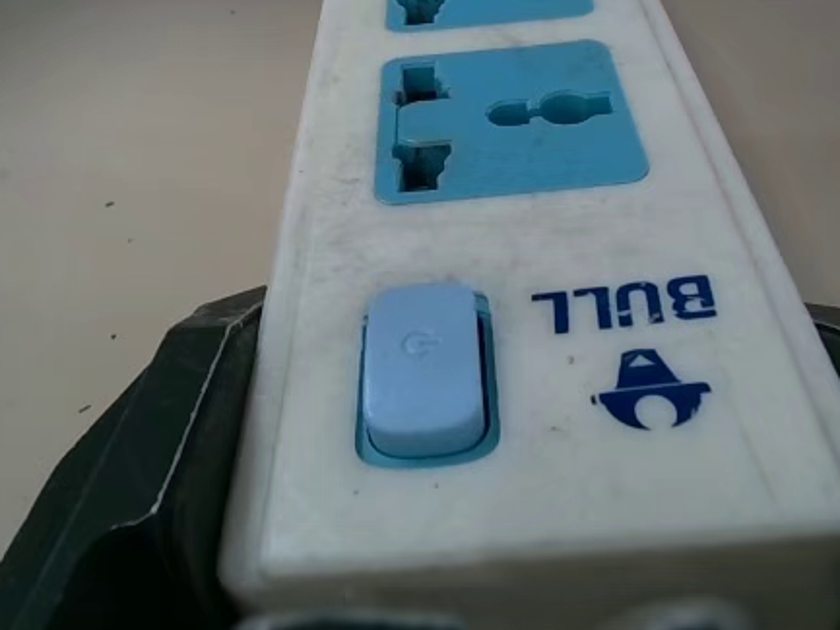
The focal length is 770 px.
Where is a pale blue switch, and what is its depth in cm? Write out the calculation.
Location: (420, 371)
Edge pixels: (362, 375), (480, 367)
Size in pixels = √((480 - 362)² + (375 - 367)²) = 118 px
Physical size ≈ 1.0 cm
Depth = focal length · physical size / size in pixels = 770 · 1.0 / 118 = 6.5 cm
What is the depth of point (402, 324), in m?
0.071
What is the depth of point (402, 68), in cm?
10.9
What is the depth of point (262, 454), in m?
0.066
